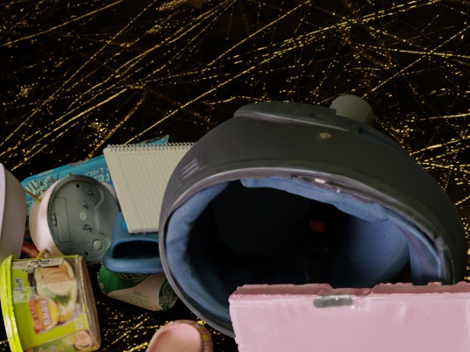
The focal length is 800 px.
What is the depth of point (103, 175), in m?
1.130
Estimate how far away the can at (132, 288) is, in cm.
100.3
